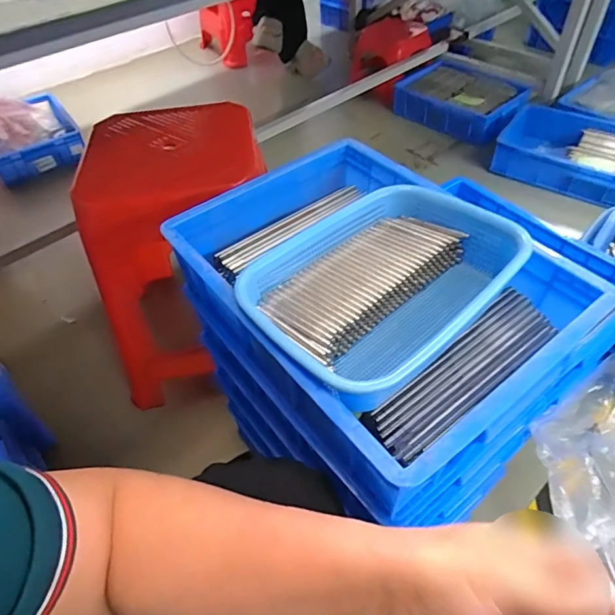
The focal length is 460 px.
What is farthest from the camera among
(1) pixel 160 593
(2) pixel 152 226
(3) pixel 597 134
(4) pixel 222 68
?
(4) pixel 222 68

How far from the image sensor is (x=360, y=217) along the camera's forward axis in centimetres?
55.8

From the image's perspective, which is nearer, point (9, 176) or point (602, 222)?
point (602, 222)

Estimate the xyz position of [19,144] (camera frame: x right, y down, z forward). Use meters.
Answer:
(-0.901, -0.508, 1.430)

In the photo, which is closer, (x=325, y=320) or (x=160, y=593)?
(x=160, y=593)

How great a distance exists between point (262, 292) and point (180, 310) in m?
0.72

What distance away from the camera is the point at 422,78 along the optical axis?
5.726 feet

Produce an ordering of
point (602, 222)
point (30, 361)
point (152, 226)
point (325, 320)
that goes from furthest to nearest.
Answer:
point (30, 361), point (602, 222), point (152, 226), point (325, 320)

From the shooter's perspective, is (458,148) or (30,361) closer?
(30,361)

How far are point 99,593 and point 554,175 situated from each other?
145.6 centimetres

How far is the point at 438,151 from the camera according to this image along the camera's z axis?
1559 mm

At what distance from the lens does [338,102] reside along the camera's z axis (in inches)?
61.36

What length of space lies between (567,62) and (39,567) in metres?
1.88

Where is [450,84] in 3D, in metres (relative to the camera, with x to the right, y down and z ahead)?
(0.554, -0.864, 1.773)

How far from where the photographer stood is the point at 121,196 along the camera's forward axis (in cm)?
66.5

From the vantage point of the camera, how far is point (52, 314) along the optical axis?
3.612 ft

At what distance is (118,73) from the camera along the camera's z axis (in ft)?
6.36

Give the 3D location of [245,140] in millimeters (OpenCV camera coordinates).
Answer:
(-98, -263, 720)

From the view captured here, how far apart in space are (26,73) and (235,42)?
0.82 metres

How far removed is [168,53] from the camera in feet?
6.37

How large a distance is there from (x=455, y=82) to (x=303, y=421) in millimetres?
1720

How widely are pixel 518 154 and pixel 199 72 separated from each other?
1347 millimetres

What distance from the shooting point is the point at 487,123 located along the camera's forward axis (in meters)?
1.50
